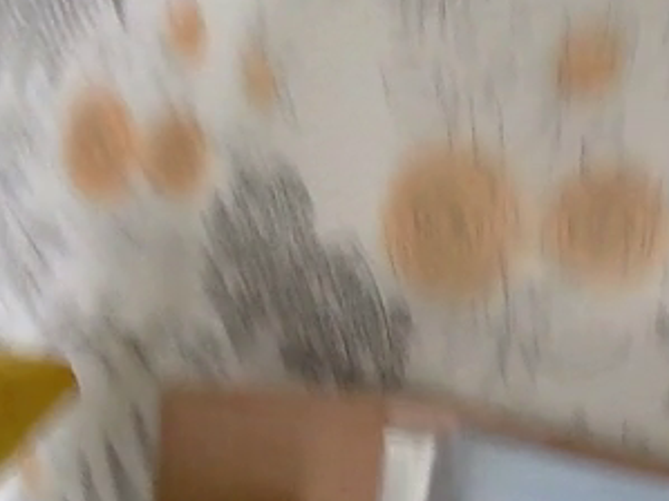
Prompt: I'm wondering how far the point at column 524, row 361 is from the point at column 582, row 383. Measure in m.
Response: 0.016m

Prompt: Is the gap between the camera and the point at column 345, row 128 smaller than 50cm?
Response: yep

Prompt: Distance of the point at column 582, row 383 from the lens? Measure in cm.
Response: 20.3cm

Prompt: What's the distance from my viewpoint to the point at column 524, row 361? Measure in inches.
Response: 8.4in

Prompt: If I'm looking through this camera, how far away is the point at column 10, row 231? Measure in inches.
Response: 13.8in

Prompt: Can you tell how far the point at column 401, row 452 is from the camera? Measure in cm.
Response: 23.6cm

